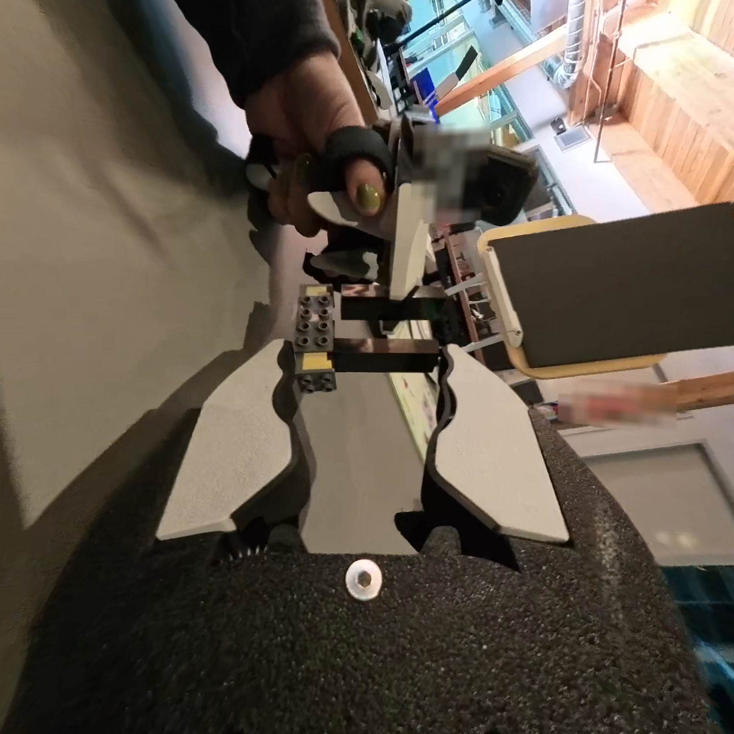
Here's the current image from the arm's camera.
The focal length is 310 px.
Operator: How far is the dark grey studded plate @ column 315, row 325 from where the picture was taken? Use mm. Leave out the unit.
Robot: 134
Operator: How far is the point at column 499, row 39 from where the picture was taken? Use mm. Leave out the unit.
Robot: 4818
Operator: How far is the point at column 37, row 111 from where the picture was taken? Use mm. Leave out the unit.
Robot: 101
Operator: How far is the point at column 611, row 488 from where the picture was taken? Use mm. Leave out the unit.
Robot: 3089
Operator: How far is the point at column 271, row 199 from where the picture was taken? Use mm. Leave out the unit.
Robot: 191
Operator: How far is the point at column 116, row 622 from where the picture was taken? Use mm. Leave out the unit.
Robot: 48
